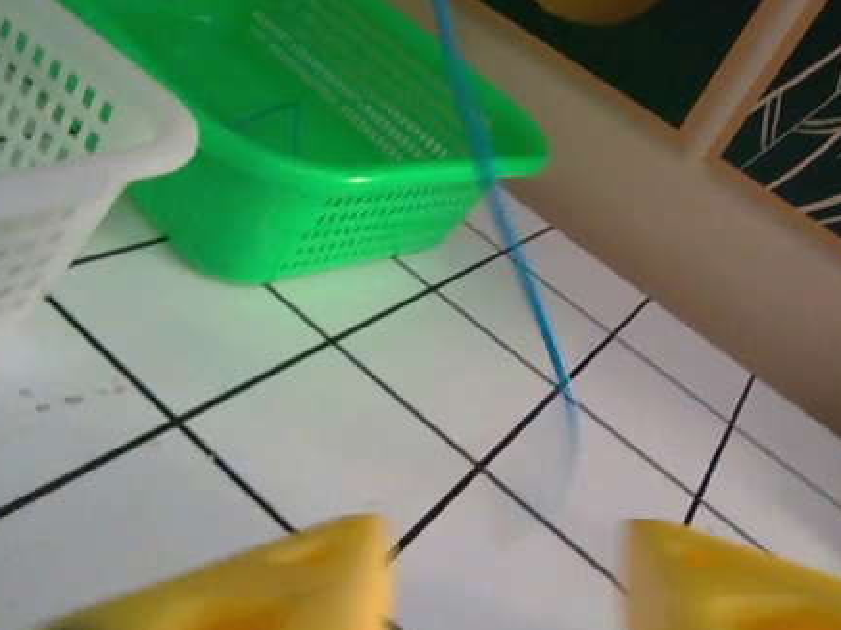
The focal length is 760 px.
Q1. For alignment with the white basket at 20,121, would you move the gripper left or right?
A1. left

